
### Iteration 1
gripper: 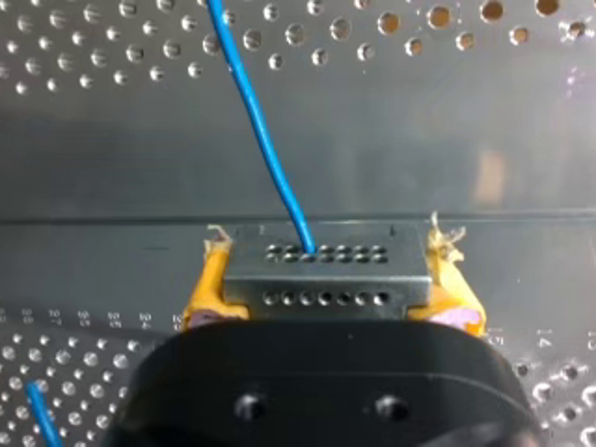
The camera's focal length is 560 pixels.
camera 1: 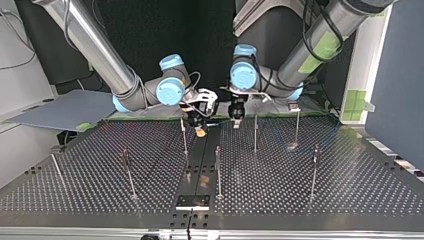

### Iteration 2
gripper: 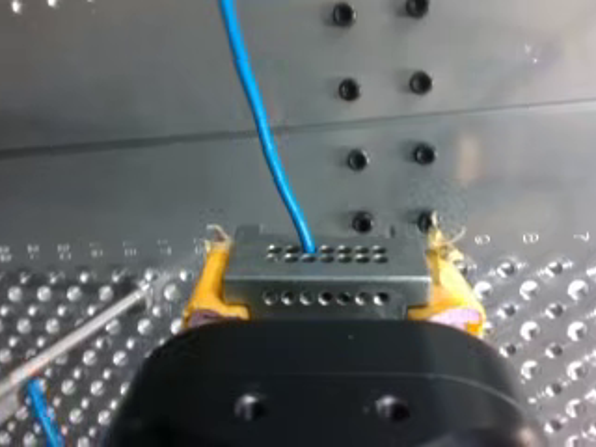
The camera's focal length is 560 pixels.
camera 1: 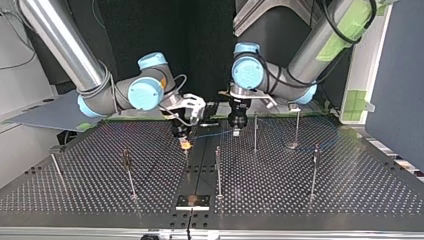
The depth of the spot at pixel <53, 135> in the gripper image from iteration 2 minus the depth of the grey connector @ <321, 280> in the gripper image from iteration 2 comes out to 18 cm.
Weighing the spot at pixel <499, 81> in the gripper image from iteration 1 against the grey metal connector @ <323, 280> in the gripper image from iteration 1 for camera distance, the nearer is the grey metal connector @ <323, 280> in the gripper image from iteration 1.
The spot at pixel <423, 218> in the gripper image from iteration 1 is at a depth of 24 cm.
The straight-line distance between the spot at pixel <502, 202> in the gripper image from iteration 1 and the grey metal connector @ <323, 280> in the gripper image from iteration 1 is 14 cm.
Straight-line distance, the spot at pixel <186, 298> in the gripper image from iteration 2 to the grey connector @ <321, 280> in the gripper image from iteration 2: 20 cm.
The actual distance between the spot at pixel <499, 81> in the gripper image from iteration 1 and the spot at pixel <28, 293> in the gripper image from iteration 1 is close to 28 cm.
